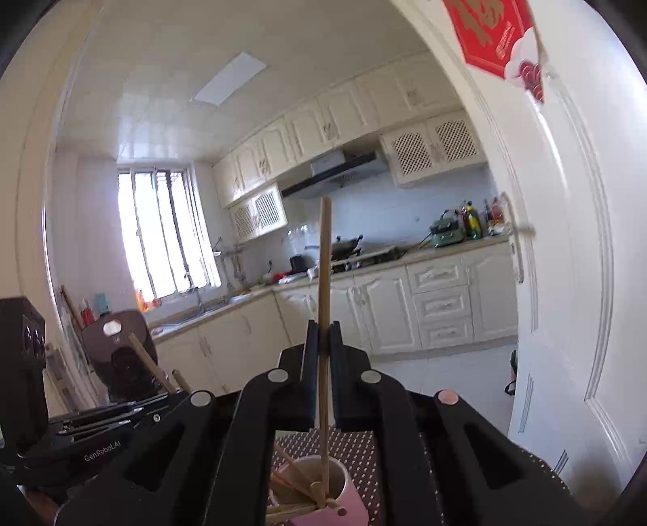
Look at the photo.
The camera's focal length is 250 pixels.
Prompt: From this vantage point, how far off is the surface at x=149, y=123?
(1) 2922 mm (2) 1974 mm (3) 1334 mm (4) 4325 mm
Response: 3

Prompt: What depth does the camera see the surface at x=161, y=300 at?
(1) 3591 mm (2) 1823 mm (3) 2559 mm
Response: 2

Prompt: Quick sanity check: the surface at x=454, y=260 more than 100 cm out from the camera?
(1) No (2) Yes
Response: 2

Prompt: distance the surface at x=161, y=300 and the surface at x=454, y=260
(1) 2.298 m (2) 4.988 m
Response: 1

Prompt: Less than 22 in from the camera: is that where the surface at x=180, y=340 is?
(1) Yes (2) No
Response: 2

